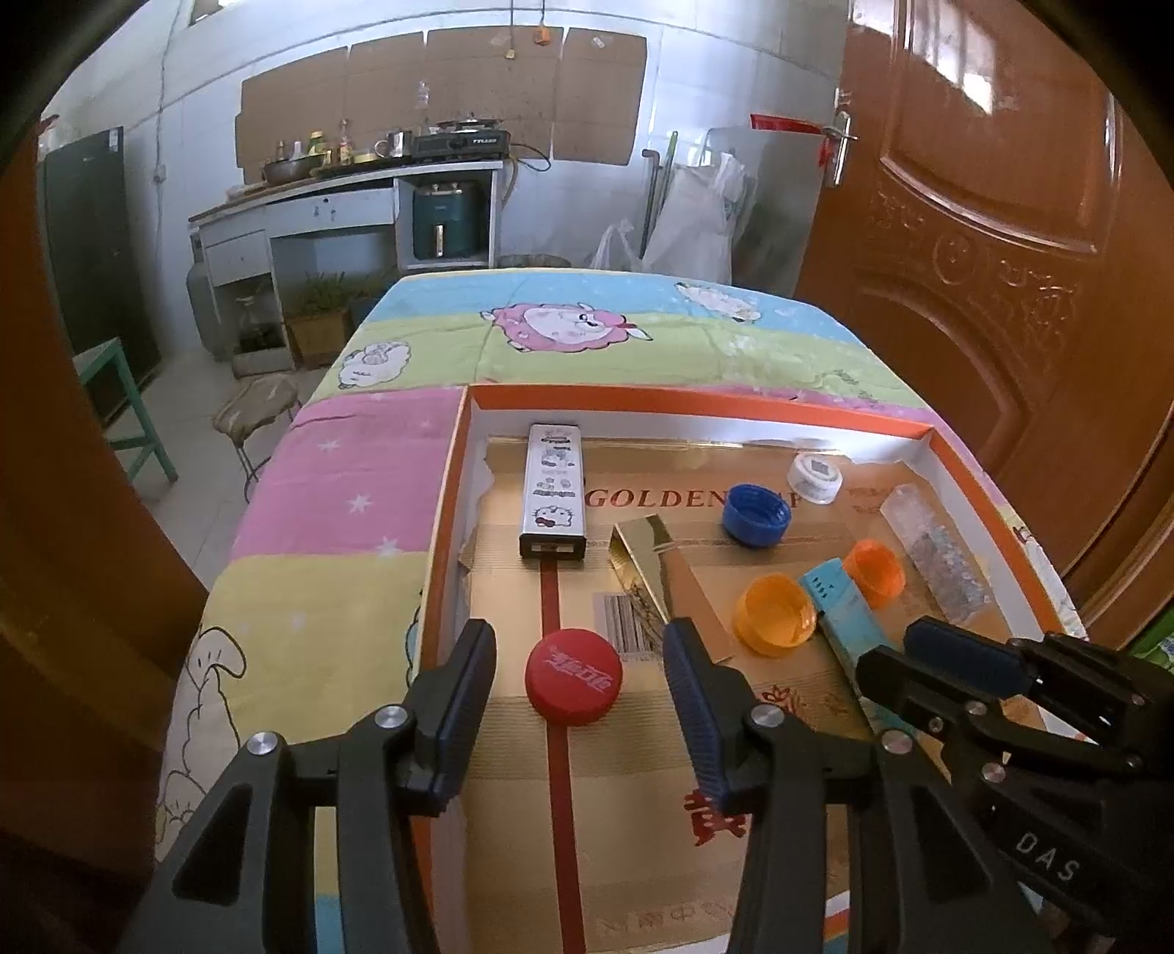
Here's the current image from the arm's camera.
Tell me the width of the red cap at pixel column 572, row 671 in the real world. about 2.9 cm
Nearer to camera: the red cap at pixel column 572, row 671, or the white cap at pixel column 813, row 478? the red cap
